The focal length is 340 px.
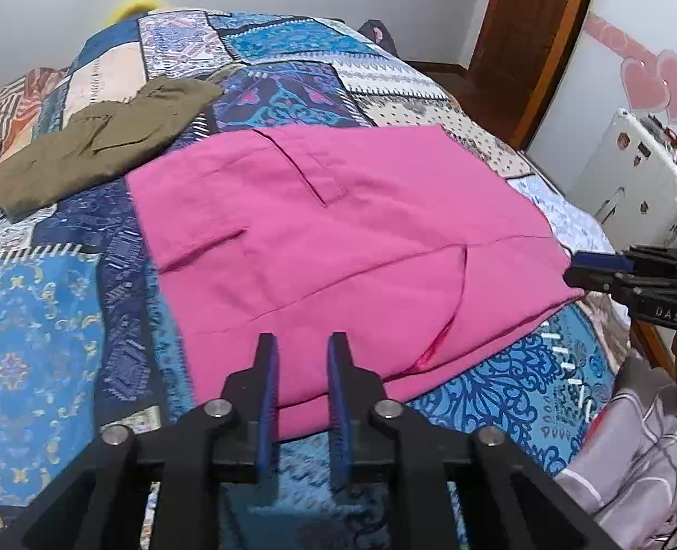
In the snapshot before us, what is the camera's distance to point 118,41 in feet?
1.60

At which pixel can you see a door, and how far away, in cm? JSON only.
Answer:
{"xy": [534, 15], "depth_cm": 135.2}

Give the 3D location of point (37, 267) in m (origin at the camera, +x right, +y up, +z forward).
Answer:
(-0.248, 0.003, 0.198)

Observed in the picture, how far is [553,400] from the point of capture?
0.13 metres

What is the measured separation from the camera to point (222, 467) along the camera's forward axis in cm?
6.1

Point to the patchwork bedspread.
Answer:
[16,345]

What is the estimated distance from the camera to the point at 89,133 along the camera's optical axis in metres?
0.33

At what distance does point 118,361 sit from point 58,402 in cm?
7.4

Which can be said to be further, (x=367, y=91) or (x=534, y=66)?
(x=534, y=66)

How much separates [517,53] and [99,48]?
88.50 inches

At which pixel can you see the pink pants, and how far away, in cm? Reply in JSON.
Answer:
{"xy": [330, 246], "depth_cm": 17.7}

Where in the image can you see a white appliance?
[633, 180]

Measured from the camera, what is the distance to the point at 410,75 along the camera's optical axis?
532 mm

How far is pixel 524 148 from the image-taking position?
1.34 m

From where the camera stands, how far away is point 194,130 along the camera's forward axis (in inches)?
11.97

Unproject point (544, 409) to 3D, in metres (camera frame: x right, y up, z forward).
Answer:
(0.097, -0.063, 0.127)

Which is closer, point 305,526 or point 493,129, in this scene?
point 305,526

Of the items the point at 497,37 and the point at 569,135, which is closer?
the point at 569,135

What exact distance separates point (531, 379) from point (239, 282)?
15.1 cm

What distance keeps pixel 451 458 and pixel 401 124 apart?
45.0cm

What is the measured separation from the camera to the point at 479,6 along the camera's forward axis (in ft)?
5.44
